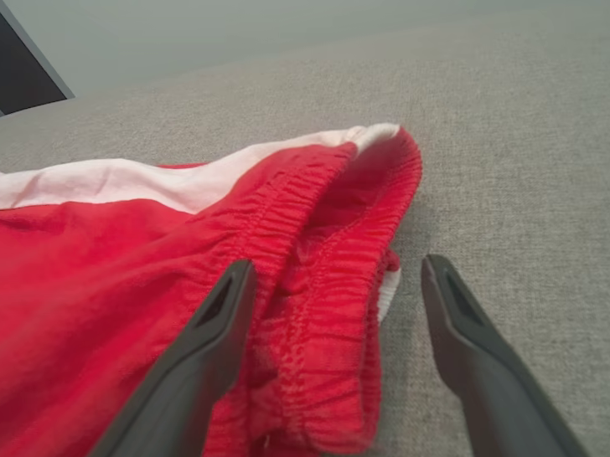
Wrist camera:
Input: Give the depth of the spot at pixel column 390, row 87 relative to the camera. Use millimeters. No need to be exact. Just the number.
Output: 234
Input: Give the depth of the spot at pixel column 191, row 101 relative to the camera. Use millimeters. No need to be exact. Just the number.
Output: 313
Input: Give the depth of the spot at pixel column 259, row 2 relative to the camera. Use millimeters. No need to be exact. Just the number.
Output: 554
Input: Give the depth of the spot at pixel column 225, row 50 relative to the camera. Use millimeters. No need to be exact. Just the number.
Output: 618
